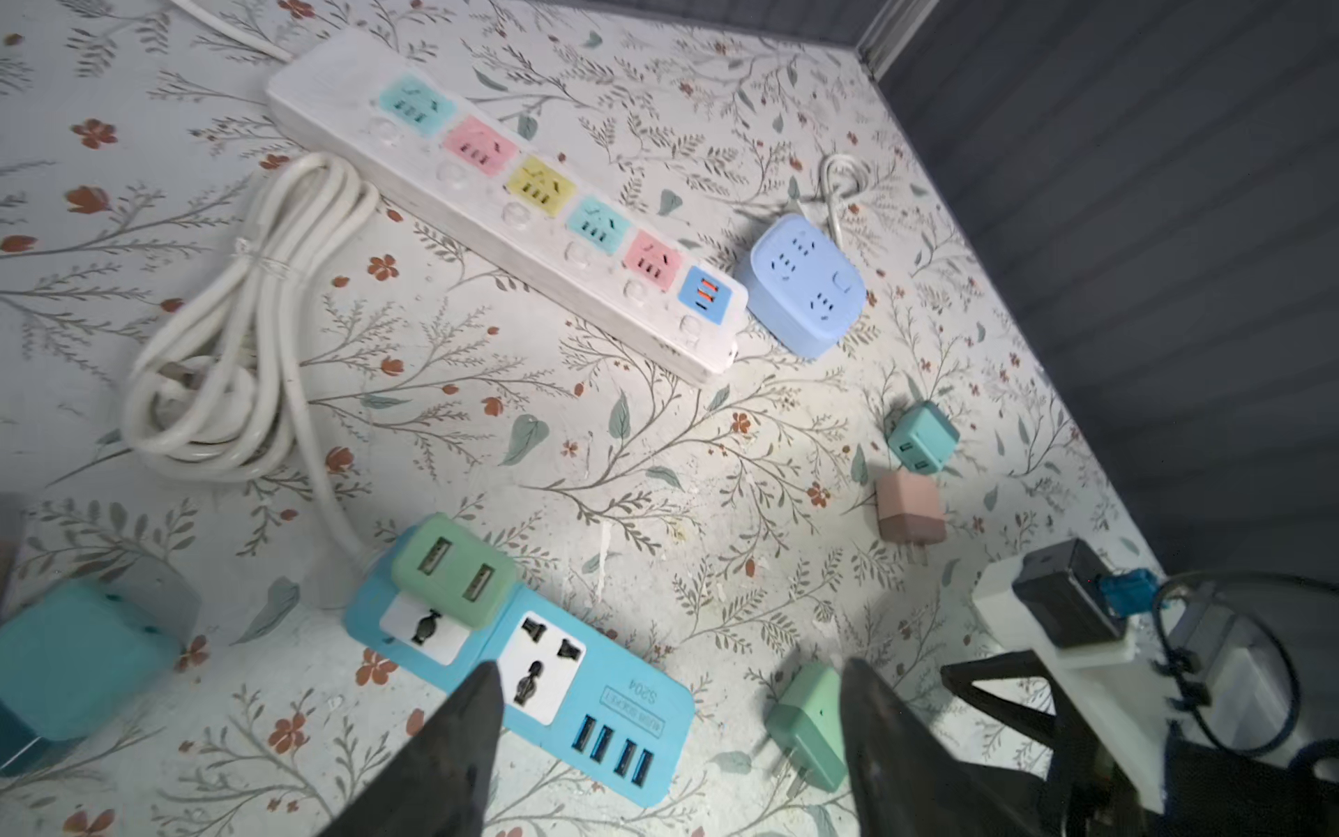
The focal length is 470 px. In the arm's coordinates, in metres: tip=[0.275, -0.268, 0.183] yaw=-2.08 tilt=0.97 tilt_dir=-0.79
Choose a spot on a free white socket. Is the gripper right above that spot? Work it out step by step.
Free white socket: at (523, 652)
Spot straight below the gripper: (549, 675)
Offset right in the picture ≈ -0.012 m
Offset up in the picture ≈ 0.009 m
Picture right, in the arm's axes = (cos(yaw), sin(yaw)) = (cos(-2.08), sin(-2.08)) = (-0.487, -0.873)
Picture up, in the arm's axes = (-sin(yaw), cos(yaw)) = (0.873, -0.487)
Move = offset right · picture right + offset up · picture up = -0.012 · (-0.487, -0.873) + 0.009 · (0.873, -0.487) = (0.014, 0.006) m
Goal = tip + move = (0.275, -0.268) + (0.014, 0.006) = (0.289, -0.262) m
Length of the move = √(0.014² + 0.006²) = 0.015 m
Lined up (within 0.02 m)? 0.015 < 0.02, so yes
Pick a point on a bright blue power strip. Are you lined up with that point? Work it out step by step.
Bright blue power strip: at (616, 730)
Spot straight below the gripper: (549, 675)
Offset right in the picture ≈ 0.032 m
Offset up in the picture ≈ -0.021 m
Picture right, in the arm's axes = (cos(yaw), sin(yaw)) = (cos(-2.08), sin(-2.08)) = (-0.487, -0.873)
Picture up, in the arm's axes = (-sin(yaw), cos(yaw)) = (0.873, -0.487)
Move = offset right · picture right + offset up · picture up = 0.032 · (-0.487, -0.873) + (-0.021) · (0.873, -0.487) = (-0.034, -0.018) m
Goal = tip + move = (0.275, -0.268) + (-0.034, -0.018) = (0.241, -0.286) m
Length of the move = √((-0.034)² + (-0.018)²) = 0.038 m
Lined up (within 0.02 m)? 0.038 ≥ 0.02, so no
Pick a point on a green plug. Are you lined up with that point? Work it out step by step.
Green plug: at (806, 716)
Spot straight below the gripper: (549, 675)
Offset right in the picture ≈ 0.138 m
Offset up in the picture ≈ -0.020 m
Picture right, in the arm's axes = (cos(yaw), sin(yaw)) = (cos(-2.08), sin(-2.08)) = (-0.487, -0.873)
Picture up, in the arm's axes = (-sin(yaw), cos(yaw)) = (0.873, -0.487)
Move = offset right · picture right + offset up · picture up = 0.138 · (-0.487, -0.873) + (-0.020) · (0.873, -0.487) = (-0.085, -0.111) m
Goal = tip + move = (0.275, -0.268) + (-0.085, -0.111) = (0.190, -0.379) m
Length of the move = √((-0.085)² + (-0.111)²) = 0.140 m
Lined up (within 0.02 m)? 0.140 ≥ 0.02, so no
